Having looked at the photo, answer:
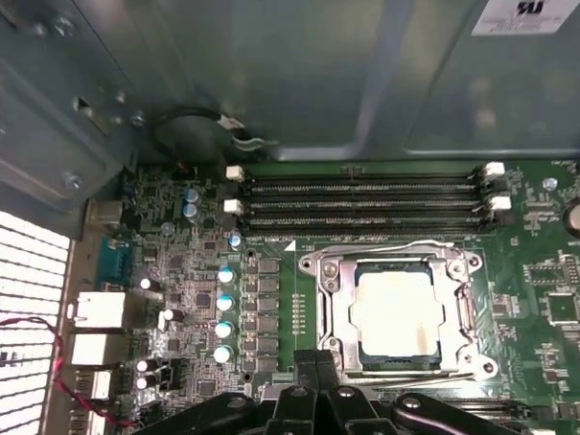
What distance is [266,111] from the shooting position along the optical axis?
0.19 metres

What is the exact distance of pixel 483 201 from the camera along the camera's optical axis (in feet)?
0.70

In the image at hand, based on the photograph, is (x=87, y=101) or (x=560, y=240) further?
(x=560, y=240)

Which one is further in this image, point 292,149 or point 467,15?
point 292,149

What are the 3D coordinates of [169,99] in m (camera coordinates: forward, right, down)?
(0.176, -0.056, -0.055)

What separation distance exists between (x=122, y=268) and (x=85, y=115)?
0.310 feet

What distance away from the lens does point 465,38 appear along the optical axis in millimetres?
139

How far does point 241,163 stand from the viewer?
0.774 ft

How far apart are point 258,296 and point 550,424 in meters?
0.16

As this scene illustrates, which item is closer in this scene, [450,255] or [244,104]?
[244,104]

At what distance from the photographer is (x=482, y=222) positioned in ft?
0.70

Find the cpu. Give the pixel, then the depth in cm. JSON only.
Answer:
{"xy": [399, 313], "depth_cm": 19.9}

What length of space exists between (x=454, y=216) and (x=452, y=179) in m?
0.02

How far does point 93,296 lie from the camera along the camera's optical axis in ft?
0.61

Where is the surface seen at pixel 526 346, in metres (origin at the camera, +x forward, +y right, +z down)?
(0.200, 0.126, 0.068)

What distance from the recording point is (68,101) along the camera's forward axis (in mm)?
142

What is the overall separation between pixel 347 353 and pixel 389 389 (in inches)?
1.11

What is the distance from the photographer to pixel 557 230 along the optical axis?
21.7cm
